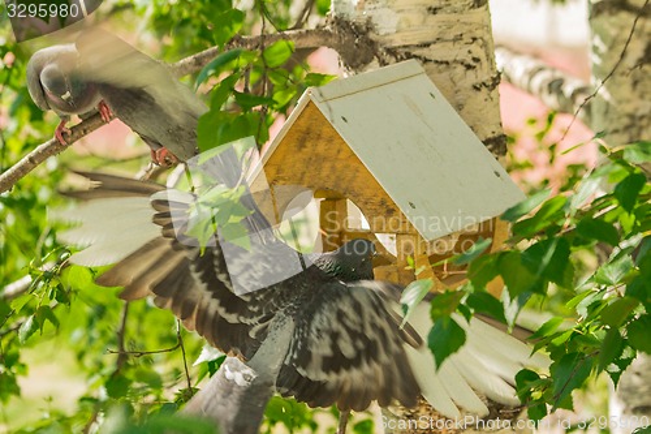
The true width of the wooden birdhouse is 0.23m.
